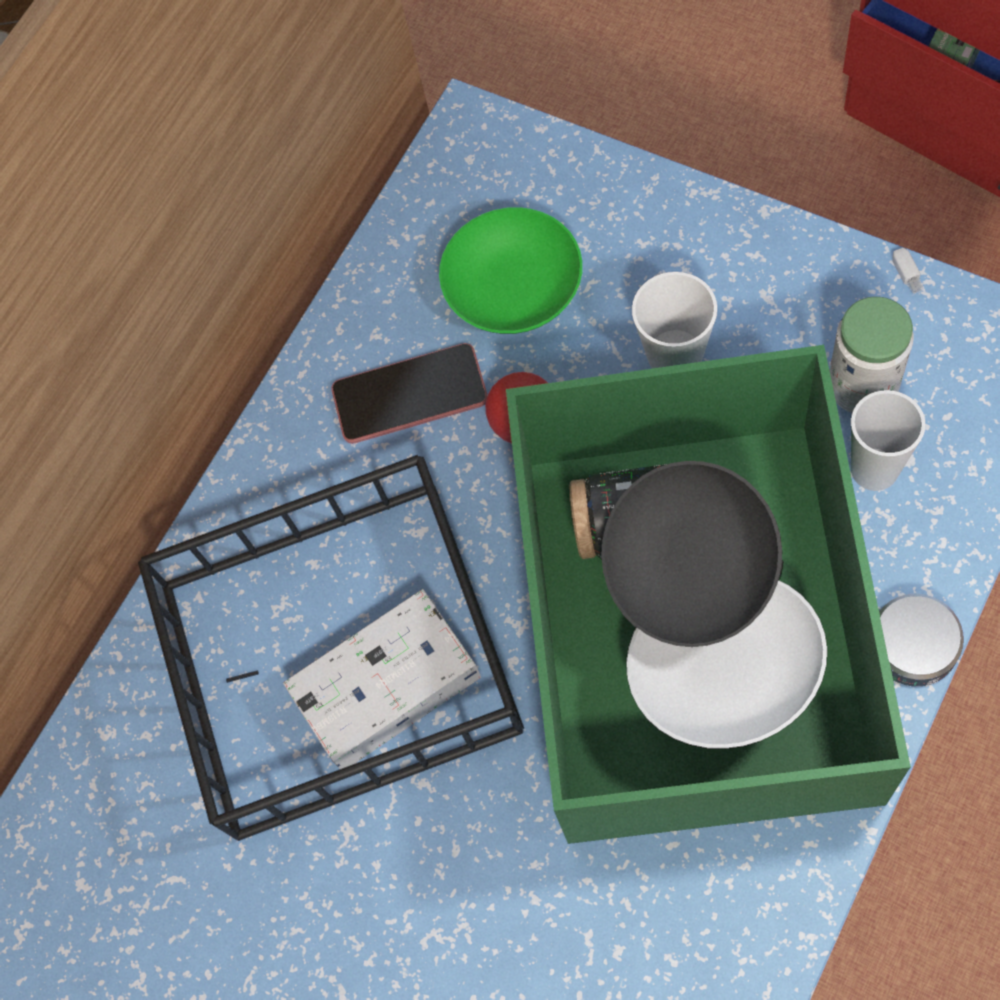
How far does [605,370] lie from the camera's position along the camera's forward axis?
1.629m

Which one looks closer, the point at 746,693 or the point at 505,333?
the point at 746,693

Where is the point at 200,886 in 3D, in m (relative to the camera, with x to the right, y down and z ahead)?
(-0.288, 0.372, 1.471)

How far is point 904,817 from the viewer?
2.276m

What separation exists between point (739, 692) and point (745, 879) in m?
0.175

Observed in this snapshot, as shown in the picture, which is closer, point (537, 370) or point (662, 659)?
point (662, 659)

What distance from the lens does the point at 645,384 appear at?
4.746ft

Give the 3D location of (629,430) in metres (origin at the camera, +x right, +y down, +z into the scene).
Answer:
(0.130, -0.070, 1.539)

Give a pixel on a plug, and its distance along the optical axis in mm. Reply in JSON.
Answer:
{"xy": [907, 270], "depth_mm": 1617}

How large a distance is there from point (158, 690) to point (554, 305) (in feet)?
1.906

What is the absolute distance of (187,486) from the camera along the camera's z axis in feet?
5.717

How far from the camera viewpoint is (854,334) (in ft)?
4.822

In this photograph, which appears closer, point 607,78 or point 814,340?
point 814,340

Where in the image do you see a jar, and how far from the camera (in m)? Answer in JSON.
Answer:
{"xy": [870, 350], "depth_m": 1.462}

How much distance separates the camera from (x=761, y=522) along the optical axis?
1375mm

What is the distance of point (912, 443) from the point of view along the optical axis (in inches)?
58.25

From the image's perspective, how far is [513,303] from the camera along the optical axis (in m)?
1.668

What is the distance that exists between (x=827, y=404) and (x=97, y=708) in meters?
0.784

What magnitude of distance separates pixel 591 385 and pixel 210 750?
0.518 metres
